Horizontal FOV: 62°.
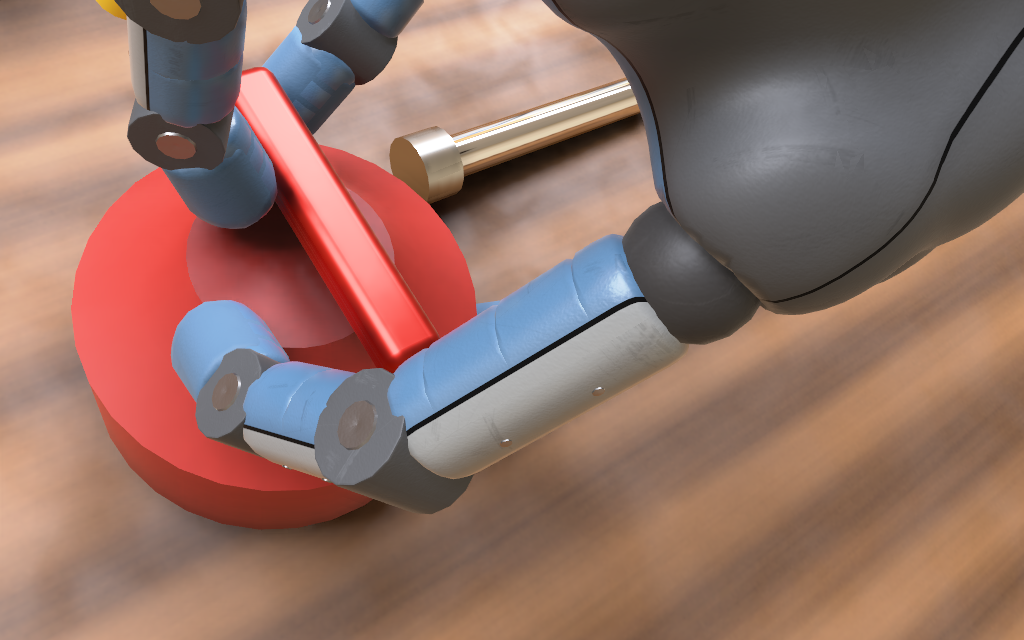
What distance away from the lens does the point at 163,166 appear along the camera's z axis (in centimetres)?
18.7

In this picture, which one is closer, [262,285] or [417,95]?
[262,285]

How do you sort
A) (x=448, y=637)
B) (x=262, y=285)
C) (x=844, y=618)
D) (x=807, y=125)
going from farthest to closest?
(x=844, y=618) > (x=448, y=637) > (x=262, y=285) > (x=807, y=125)

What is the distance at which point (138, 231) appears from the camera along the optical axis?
0.230 metres

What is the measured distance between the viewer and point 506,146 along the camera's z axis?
324 mm

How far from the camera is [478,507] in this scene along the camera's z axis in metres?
0.279

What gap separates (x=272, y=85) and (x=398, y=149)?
95 millimetres

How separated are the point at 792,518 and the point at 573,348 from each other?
0.212 meters

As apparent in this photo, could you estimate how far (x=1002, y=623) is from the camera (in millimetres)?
316

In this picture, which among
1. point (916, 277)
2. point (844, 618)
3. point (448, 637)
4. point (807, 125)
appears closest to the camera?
point (807, 125)

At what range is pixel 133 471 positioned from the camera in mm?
254

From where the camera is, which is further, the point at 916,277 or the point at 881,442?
the point at 916,277

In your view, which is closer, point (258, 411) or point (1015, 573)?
point (258, 411)

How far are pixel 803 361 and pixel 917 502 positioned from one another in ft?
0.221

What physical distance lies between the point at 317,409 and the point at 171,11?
7.3 centimetres

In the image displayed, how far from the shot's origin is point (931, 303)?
0.376 meters

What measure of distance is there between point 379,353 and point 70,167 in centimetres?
16.0

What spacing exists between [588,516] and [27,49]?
0.255 metres

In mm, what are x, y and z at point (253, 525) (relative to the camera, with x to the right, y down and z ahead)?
(-76, 60, 253)

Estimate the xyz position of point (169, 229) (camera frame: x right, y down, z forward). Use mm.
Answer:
(-89, -23, 223)

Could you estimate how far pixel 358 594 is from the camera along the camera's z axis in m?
0.257

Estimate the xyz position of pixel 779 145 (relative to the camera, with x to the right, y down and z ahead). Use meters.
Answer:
(0.035, -0.023, 0.112)

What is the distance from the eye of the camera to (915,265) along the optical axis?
38.4cm
